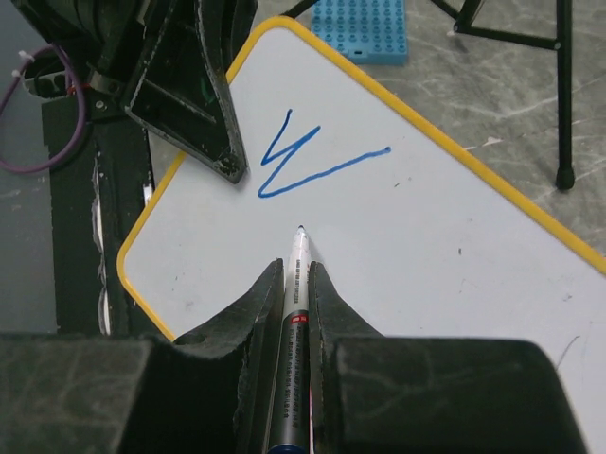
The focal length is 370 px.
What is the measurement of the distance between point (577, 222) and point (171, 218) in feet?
1.437

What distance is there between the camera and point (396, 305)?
20.7cm

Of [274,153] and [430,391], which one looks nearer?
[430,391]

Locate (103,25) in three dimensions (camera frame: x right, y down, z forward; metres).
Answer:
(-0.131, -0.127, 0.233)

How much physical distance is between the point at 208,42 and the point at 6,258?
14.90 inches

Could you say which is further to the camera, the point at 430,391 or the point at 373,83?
the point at 373,83

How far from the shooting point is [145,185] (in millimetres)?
444

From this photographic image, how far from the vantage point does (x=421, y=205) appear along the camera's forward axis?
20.1 cm

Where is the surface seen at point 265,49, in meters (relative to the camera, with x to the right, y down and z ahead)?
(-0.026, -0.103, 0.217)

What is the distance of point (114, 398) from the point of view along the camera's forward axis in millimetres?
31

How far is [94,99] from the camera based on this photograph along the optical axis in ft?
1.550

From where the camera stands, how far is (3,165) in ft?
1.470

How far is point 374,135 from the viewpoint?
8.10 inches

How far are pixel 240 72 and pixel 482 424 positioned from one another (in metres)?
0.228

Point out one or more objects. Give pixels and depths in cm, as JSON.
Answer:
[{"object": "white-barrelled blue marker pen", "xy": [299, 250], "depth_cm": 17.0}]

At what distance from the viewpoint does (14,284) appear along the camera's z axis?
0.405 m

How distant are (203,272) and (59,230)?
281mm

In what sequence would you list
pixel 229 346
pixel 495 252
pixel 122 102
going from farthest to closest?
pixel 122 102
pixel 495 252
pixel 229 346
